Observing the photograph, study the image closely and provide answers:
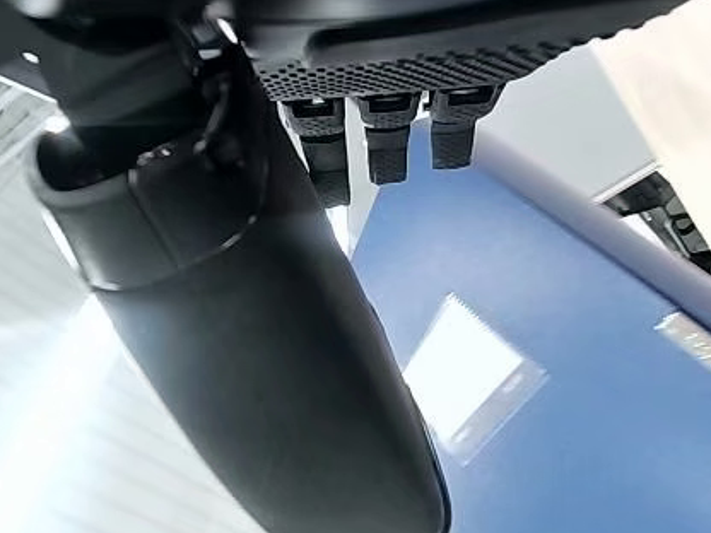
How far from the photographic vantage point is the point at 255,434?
0.253ft

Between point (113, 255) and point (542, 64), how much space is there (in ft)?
0.220

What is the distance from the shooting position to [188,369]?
7.1 cm

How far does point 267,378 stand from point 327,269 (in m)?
0.017

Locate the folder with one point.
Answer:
[588,383]

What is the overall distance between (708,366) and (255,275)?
0.630ft

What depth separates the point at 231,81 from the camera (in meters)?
0.059

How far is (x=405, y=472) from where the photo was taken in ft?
0.290

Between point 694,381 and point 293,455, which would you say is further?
point 694,381

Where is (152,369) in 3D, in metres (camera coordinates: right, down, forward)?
(-0.030, 0.015, 0.073)

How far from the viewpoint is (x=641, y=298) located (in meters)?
0.203

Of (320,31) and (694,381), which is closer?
(320,31)

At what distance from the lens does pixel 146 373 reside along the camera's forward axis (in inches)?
2.95

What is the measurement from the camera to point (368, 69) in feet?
0.260

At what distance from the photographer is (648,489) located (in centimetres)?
23.0

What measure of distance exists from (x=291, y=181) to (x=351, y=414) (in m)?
0.036

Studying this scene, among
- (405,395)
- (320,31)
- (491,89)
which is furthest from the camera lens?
(491,89)

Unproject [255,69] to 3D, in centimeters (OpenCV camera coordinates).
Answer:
(-1.4, -2.6, 6.6)
